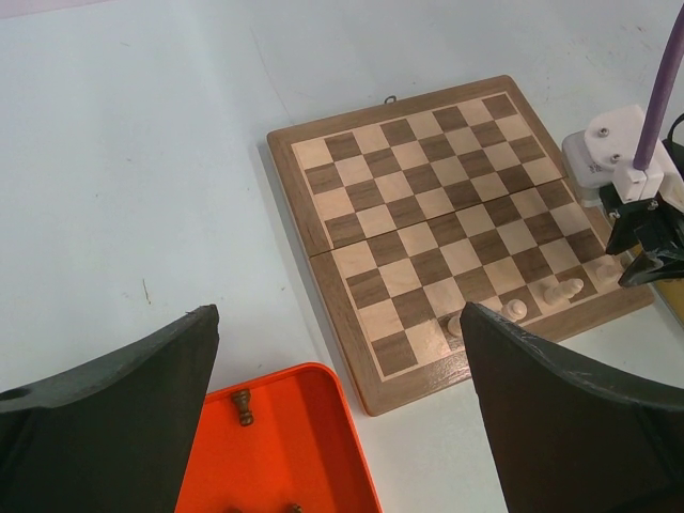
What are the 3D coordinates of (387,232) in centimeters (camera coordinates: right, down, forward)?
(3.8, -2.5, 38.5)

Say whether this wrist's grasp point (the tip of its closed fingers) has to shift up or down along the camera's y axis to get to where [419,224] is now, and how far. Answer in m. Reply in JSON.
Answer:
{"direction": "up", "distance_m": 0.050}

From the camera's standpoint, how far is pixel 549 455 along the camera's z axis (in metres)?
0.088

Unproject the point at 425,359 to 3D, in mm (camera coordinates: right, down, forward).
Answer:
(66, 82, 344)

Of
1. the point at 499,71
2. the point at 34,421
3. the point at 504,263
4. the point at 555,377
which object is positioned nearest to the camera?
the point at 34,421

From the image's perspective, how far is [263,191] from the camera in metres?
0.418

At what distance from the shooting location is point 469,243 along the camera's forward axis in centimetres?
38.7

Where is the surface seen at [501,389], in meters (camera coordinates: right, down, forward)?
(0.043, 0.036, 0.115)

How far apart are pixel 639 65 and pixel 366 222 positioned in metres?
0.444

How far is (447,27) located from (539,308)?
37.9 centimetres

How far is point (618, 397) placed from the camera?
0.069m

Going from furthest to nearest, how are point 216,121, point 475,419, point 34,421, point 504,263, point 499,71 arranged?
point 499,71, point 216,121, point 504,263, point 475,419, point 34,421

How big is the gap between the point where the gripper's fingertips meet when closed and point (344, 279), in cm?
21.5

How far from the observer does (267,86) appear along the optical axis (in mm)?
469

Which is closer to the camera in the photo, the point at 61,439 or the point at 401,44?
the point at 61,439

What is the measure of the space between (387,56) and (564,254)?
30.8 centimetres

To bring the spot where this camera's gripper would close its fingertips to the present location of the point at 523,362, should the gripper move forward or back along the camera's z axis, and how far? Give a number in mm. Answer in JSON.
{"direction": "back", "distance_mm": 49}

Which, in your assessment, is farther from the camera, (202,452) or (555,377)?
(202,452)

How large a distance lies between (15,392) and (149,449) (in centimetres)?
3.2

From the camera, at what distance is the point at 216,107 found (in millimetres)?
452

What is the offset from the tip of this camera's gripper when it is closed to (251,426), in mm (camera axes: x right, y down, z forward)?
(-74, 117, 185)

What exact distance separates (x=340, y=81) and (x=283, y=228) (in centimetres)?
19.8

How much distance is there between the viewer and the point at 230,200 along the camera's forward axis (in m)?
0.412

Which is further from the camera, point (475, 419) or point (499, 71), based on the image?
point (499, 71)

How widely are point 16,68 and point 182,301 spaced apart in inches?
13.07

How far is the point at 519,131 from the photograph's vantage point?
442mm

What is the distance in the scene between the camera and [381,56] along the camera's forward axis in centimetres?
50.1
